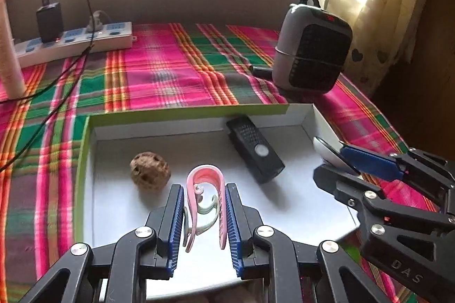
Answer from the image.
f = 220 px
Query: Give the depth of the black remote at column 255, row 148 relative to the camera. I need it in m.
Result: It's about 0.186 meters away.
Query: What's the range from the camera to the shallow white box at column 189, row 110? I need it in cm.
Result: I'd estimate 19.3 centimeters.
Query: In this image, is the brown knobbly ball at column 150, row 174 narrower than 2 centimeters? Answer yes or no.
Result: no
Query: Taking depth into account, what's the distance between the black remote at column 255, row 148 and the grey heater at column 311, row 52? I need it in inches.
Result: About 6.7 inches.
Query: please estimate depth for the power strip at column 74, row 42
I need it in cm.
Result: Roughly 28.8 centimeters from the viewpoint.
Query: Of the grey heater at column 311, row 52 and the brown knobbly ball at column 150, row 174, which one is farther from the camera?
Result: Probably the grey heater.
